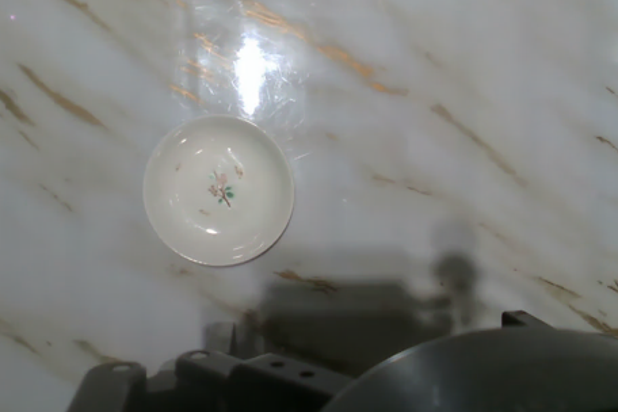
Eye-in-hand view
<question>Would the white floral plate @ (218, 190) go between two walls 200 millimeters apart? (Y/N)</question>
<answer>Y</answer>
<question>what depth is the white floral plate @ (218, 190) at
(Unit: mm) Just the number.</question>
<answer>427</answer>
